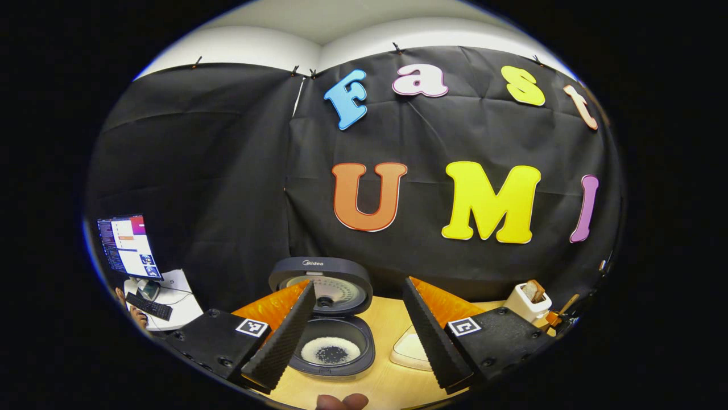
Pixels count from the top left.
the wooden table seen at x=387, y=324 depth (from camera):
19.6 in
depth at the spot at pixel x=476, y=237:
19.2 in
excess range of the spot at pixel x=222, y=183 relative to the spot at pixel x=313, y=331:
11.1 in
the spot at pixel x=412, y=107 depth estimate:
21.4 in
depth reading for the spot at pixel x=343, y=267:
11.3 in
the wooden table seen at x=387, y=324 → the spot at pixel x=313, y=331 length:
10.6 in
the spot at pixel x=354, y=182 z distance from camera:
28.1 in
